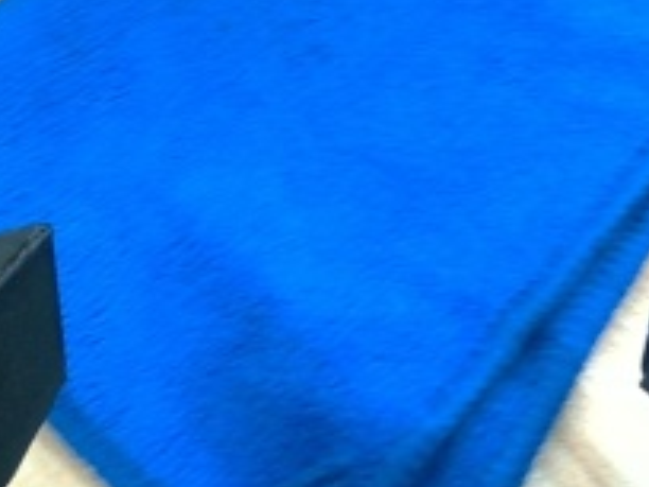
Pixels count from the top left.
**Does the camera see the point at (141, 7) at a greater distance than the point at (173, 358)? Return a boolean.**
True

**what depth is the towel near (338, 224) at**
Around 14.3 centimeters.

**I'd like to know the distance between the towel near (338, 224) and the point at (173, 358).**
I'd say 4.2 centimeters.

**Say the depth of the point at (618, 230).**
Around 13.8 centimeters.

